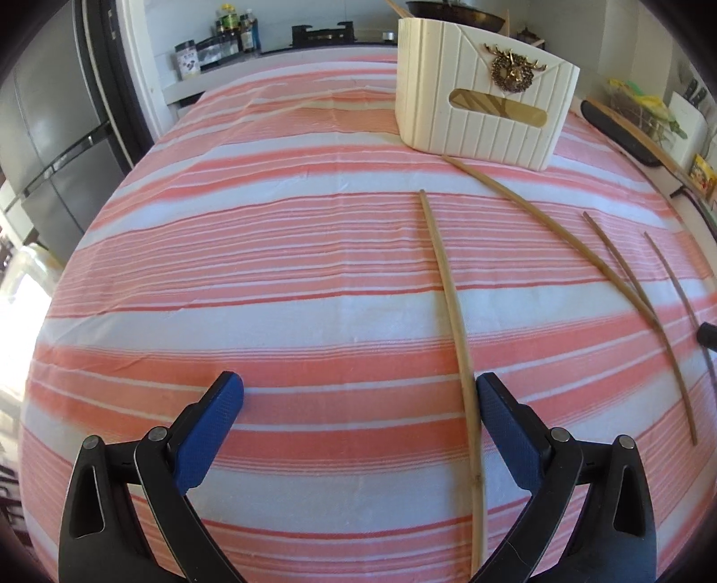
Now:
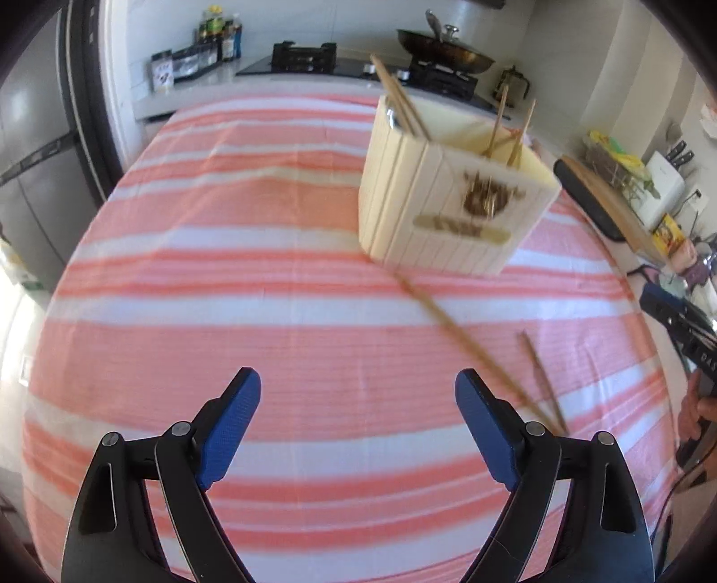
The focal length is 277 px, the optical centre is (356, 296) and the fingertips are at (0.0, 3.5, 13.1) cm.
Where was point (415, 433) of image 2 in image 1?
[496, 289]
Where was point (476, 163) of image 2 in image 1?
[493, 38]
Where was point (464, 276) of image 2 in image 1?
[512, 165]
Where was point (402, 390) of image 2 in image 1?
[472, 246]
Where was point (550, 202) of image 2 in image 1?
[571, 81]
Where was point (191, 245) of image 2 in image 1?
[230, 156]
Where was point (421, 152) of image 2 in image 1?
[441, 30]
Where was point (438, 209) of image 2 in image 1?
[471, 82]
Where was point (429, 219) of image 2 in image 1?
[464, 96]
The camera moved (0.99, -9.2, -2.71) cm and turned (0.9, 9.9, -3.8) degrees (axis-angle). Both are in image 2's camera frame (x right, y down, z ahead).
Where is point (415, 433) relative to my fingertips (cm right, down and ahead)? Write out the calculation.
Match in image 1: (496, 289)
Lens distortion: too large to triangulate
Depth by eye ≈ 17.4 cm
Right of the camera ≈ 4.1 cm
Down from the camera ≈ 9.5 cm
From the fingertips = (right, down, depth) - fingertips = (4.1, 9.5, 17.4) - (0.0, 3.5, 13.1) = (4.1, 6.0, 4.3) cm
Between the fingers? no
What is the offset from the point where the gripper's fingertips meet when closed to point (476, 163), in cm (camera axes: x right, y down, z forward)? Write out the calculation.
Match in image 1: (493, 38)
Lens distortion: too large to triangulate
Depth by eye ≈ 16.1 cm
Right of the camera ≈ 8.2 cm
Down from the camera ≈ -9.1 cm
From the fingertips = (right, down, depth) - fingertips = (8.2, -9.1, 16.1) - (0.0, 3.5, 13.1) = (8.2, -12.6, 3.0) cm
Between the fingers? no
